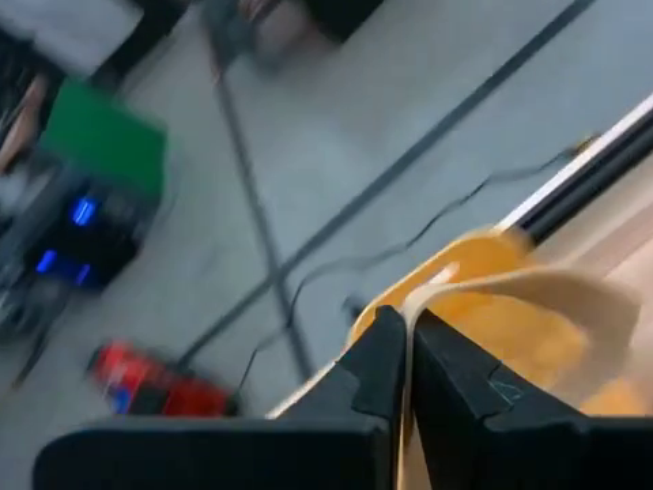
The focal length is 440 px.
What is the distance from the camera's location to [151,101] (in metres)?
3.901

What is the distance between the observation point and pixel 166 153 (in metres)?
3.248

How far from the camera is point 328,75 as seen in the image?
229.8 cm

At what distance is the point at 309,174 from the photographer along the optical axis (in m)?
2.042

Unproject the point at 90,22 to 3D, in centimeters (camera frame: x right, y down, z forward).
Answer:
(-200.3, -189.9, 394.1)

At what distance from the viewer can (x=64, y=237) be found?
2705 millimetres

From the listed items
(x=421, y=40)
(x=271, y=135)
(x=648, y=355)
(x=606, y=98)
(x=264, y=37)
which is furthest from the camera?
(x=264, y=37)

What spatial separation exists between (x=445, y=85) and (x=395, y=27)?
585mm

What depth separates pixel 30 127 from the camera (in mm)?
2553

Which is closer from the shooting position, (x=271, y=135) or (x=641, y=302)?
(x=641, y=302)

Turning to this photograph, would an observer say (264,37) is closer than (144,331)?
No

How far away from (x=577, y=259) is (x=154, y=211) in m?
2.975

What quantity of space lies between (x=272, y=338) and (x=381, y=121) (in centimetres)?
99.9

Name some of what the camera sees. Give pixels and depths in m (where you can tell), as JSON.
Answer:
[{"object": "tan rubber band", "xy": [566, 293]}, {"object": "yellow basket", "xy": [525, 340], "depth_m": 0.301}]

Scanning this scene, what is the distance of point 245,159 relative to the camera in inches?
97.71

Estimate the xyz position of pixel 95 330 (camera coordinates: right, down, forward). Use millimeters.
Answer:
(-1397, 519, 2802)

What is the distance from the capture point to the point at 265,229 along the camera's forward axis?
6.838ft

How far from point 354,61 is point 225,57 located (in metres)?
1.504
